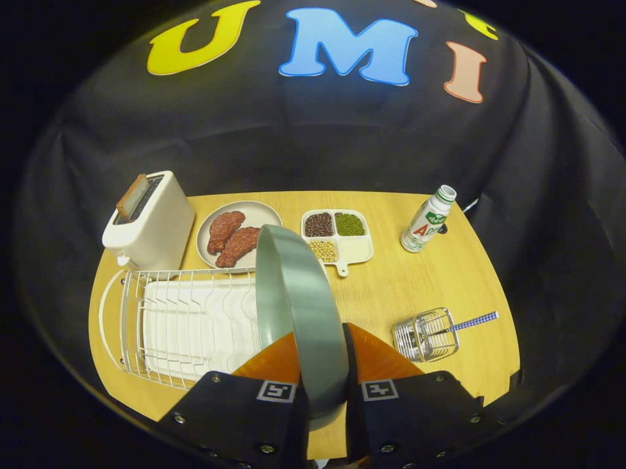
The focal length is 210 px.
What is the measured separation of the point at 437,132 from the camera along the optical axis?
1.752ft

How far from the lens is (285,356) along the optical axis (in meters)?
0.092

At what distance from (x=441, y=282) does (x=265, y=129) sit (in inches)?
25.32

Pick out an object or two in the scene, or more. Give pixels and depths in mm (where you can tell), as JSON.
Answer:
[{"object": "plate", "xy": [299, 305], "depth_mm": 88}, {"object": "spoon", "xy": [472, 322], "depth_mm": 222}, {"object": "bottle", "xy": [428, 221], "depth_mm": 388}, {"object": "dish rack", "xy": [181, 326], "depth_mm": 317}, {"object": "table", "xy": [403, 286], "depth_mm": 417}, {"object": "small wire basket", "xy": [426, 335]}]

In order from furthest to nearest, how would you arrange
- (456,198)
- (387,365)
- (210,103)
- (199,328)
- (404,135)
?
(456,198)
(404,135)
(210,103)
(199,328)
(387,365)

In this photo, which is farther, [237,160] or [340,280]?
[237,160]

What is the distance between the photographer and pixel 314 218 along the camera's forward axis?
519 millimetres

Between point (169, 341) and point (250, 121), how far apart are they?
62.0cm

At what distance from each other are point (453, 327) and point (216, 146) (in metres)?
0.733

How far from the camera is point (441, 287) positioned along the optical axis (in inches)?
16.31

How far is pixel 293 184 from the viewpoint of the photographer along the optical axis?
688mm

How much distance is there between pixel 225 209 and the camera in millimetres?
514

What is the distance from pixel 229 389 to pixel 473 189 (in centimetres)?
104.1

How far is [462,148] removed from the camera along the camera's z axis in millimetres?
572

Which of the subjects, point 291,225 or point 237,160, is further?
point 237,160

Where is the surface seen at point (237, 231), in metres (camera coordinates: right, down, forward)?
(-0.174, -0.009, 0.472)

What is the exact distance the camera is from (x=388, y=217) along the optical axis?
55.9cm

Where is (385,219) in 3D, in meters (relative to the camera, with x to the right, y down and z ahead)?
(0.193, -0.049, 0.552)
